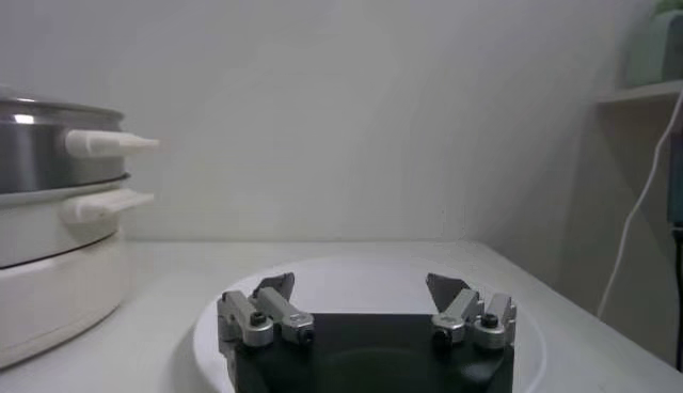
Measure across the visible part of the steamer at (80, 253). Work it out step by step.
True size ≈ 21.9 cm
Edge pixels: (80, 105), (80, 333)
Size in pixels = 333 - 105 = 228 px
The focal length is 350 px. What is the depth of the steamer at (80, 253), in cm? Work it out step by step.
Distance = focal length · true size / size in pixels = 350 · 21.9 / 228 = 33.6 cm
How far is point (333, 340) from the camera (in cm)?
14.4
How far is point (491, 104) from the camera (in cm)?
66.3
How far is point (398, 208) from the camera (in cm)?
68.7
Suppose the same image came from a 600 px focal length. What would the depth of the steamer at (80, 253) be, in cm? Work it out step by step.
Distance = focal length · true size / size in pixels = 600 · 21.9 / 228 = 57.6 cm
